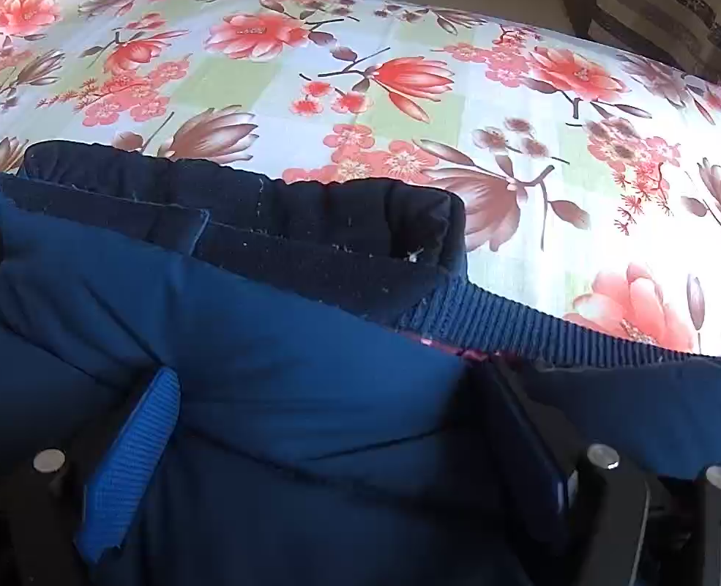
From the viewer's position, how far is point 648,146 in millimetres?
255

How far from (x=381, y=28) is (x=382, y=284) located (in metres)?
0.27

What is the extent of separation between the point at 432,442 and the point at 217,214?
0.12m

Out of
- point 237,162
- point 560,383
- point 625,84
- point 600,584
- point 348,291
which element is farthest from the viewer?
point 625,84

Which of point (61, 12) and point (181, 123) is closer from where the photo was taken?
point (181, 123)

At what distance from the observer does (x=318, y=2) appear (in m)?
0.34

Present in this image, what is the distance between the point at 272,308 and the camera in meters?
0.12

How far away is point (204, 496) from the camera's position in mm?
107

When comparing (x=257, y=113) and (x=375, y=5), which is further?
(x=375, y=5)

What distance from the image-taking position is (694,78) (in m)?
0.33

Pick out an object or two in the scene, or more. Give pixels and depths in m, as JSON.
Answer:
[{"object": "jacket", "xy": [330, 540], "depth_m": 0.104}]

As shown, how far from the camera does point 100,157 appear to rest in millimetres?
190

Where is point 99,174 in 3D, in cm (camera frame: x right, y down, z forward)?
(-12.3, -5.4, 18.3)

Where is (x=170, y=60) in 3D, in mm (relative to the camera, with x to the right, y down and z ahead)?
(-140, -171, 283)

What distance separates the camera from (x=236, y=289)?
4.90 inches

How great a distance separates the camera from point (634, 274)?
196mm

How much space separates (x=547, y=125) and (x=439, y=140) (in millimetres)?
78

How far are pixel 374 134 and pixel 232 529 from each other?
0.21m
